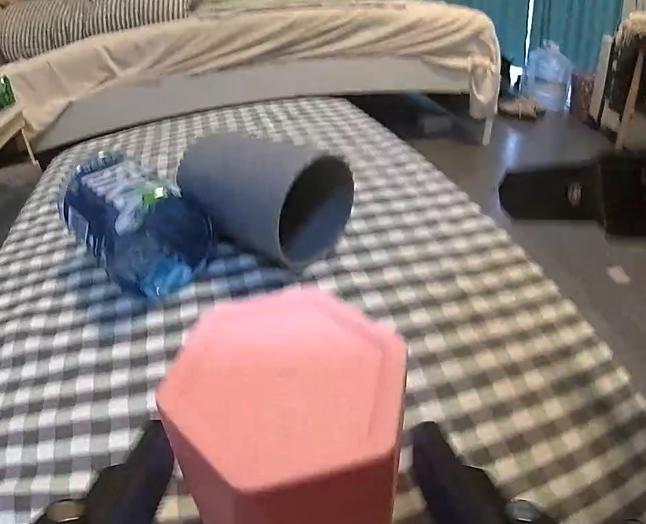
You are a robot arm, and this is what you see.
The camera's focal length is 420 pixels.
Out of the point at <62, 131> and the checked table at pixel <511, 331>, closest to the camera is the checked table at pixel <511, 331>.
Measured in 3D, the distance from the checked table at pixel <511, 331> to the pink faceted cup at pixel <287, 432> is 18 cm.
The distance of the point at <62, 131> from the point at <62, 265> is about 131 cm.
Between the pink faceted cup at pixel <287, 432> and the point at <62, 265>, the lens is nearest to the pink faceted cup at pixel <287, 432>.
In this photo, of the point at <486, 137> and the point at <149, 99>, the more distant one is the point at <486, 137>.
